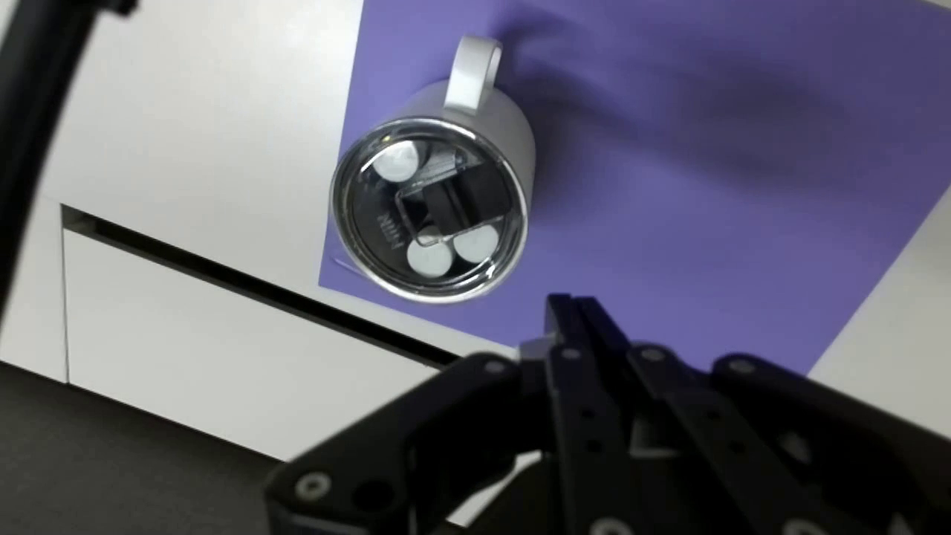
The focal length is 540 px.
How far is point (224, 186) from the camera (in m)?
0.352
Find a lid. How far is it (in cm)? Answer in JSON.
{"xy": [427, 195], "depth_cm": 23.4}
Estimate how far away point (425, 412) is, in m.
0.104
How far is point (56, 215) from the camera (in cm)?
37.8
